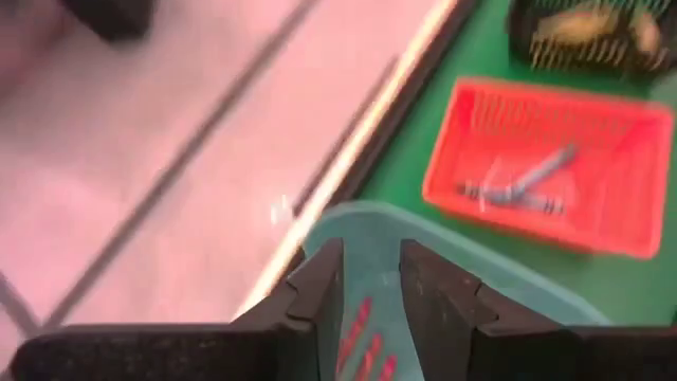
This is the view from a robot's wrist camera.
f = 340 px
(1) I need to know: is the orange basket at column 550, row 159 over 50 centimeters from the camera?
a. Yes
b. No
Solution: b
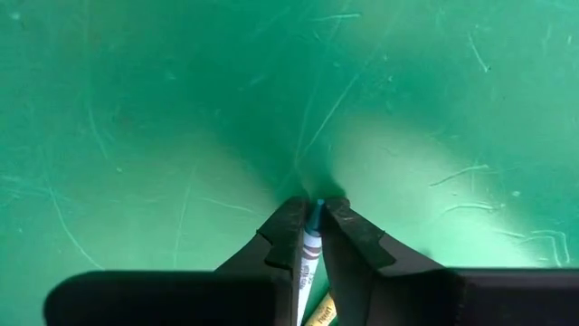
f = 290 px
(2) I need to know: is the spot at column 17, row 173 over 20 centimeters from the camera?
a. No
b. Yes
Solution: a
